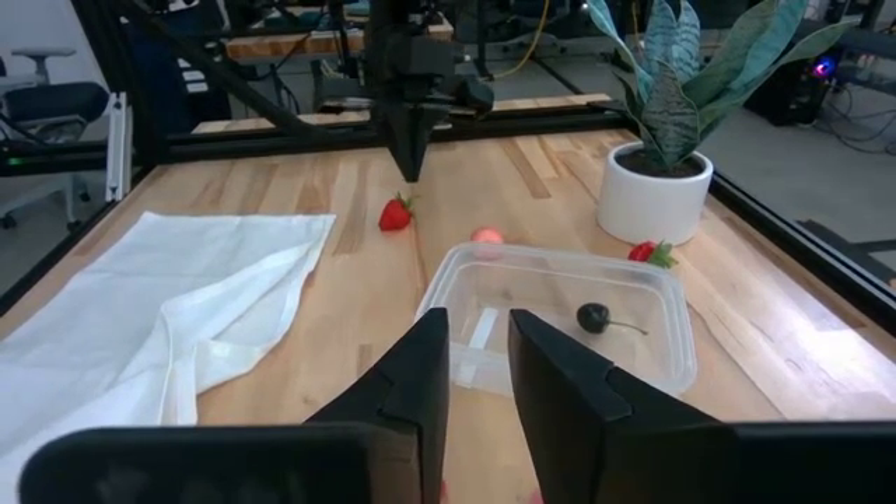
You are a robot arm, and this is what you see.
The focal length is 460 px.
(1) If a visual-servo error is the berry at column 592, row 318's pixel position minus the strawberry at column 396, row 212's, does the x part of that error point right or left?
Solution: right
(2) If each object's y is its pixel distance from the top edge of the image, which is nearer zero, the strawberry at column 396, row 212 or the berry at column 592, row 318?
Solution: the strawberry
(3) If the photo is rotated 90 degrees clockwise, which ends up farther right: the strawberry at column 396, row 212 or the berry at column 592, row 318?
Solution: the strawberry
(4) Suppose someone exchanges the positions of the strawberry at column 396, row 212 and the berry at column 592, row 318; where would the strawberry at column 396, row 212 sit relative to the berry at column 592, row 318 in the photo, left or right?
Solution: right
